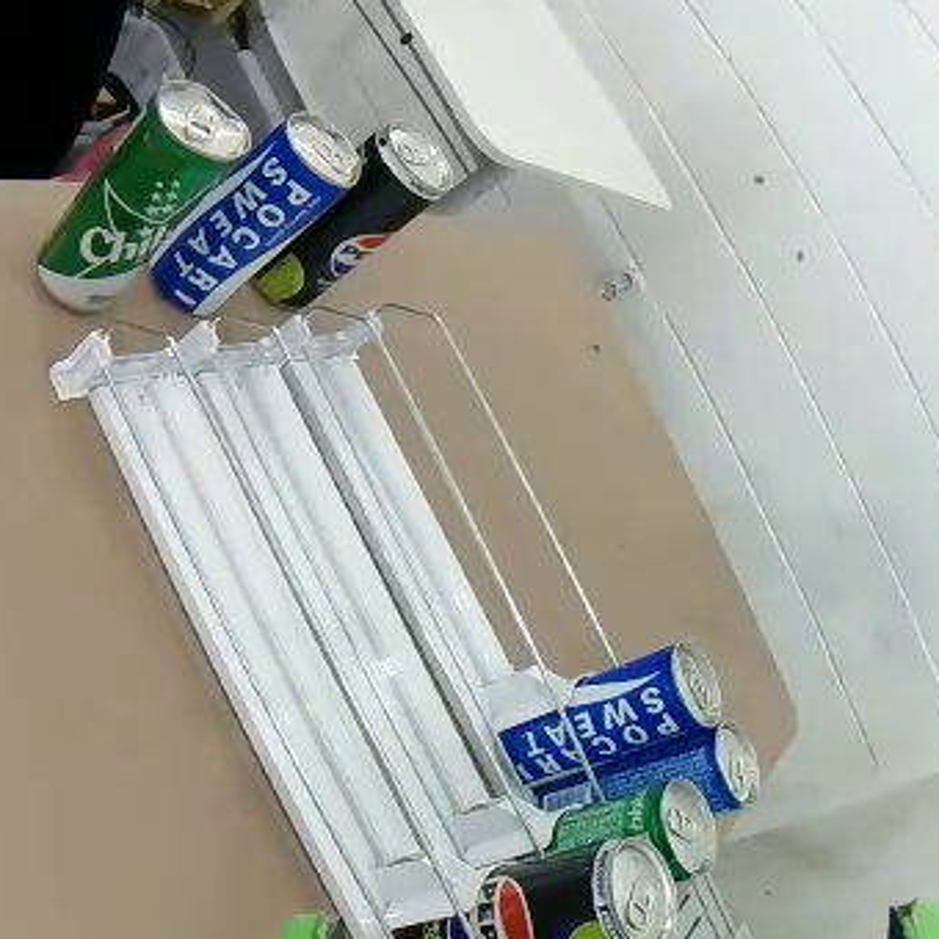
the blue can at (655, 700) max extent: 0.134 m.
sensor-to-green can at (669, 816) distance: 0.476 m.
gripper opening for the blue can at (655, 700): 0.051 m.
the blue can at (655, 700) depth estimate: 0.543 m.
